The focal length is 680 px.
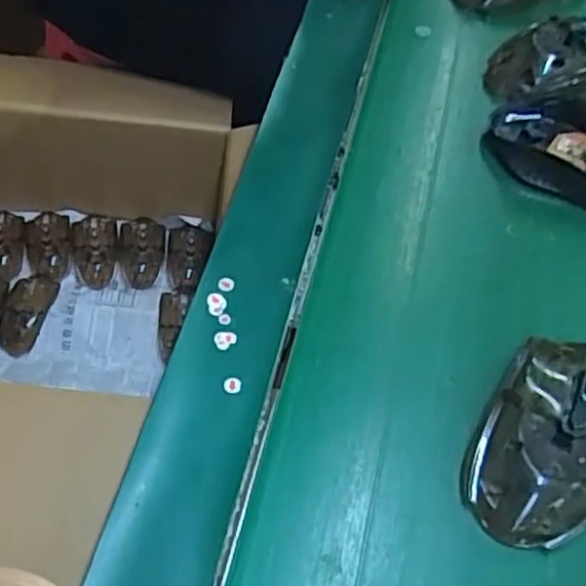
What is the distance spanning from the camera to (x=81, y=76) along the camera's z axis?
2.918 ft

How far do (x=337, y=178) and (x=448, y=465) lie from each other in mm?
189

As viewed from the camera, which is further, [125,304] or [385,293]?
[125,304]

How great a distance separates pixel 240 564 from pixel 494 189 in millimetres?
265

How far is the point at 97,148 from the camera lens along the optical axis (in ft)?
2.914

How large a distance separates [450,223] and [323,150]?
8.7cm

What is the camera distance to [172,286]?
2.807 feet

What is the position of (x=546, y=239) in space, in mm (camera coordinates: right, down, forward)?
(134, -25, 406)

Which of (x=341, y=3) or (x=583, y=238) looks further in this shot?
(x=341, y=3)

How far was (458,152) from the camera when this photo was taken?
1.442 feet

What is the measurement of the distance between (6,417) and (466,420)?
0.429m

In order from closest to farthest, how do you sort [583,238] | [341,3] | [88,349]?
[583,238] < [341,3] < [88,349]

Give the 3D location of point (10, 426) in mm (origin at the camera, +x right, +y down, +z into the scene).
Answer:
(-260, 122, 577)

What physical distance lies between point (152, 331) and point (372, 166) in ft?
1.534

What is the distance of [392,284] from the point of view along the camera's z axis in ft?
1.232

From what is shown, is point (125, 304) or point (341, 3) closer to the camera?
point (341, 3)

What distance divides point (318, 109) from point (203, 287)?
15.9cm

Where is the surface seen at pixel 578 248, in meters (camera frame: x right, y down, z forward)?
(0.150, -0.020, 0.403)

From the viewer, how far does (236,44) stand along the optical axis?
3.631 feet

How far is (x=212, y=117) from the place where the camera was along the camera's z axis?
0.842m

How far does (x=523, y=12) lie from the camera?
536 millimetres

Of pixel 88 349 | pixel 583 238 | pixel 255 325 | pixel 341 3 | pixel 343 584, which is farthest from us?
pixel 88 349

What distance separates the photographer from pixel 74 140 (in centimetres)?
89.1
